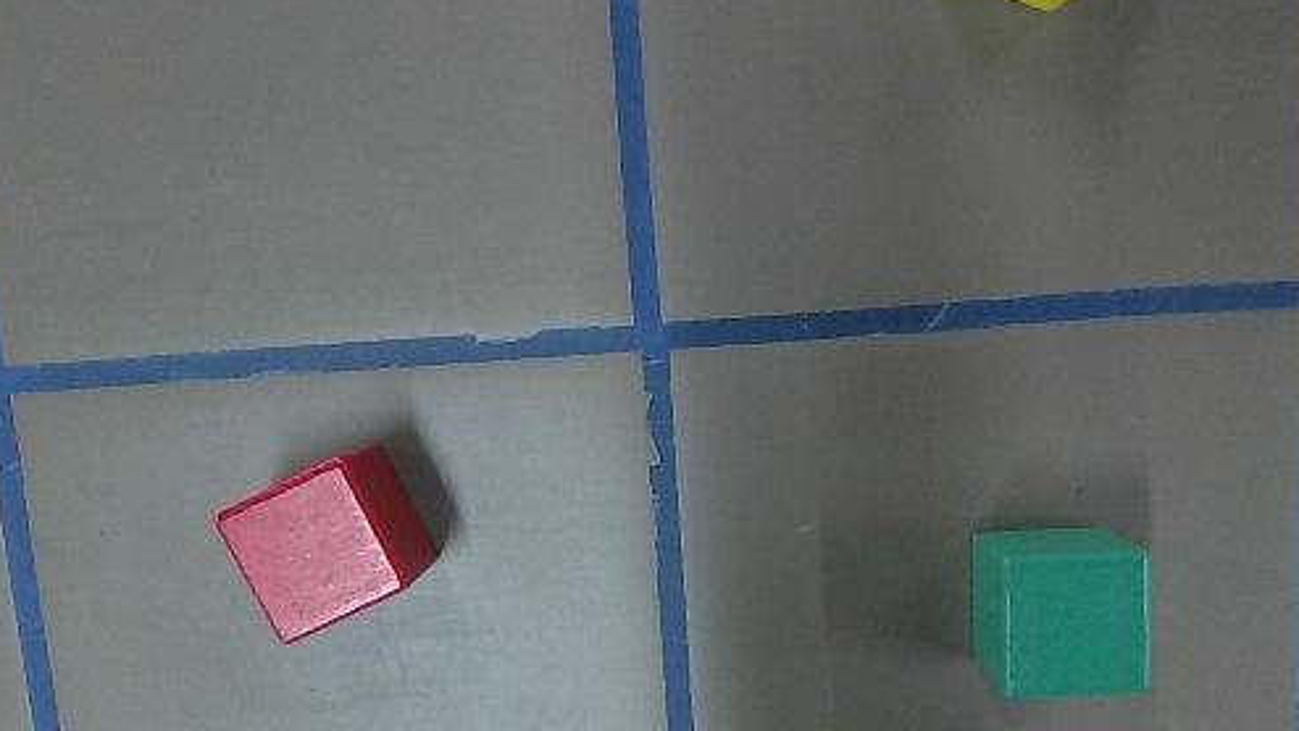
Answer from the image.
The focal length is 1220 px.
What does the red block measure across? That'd be about 6.2 cm.
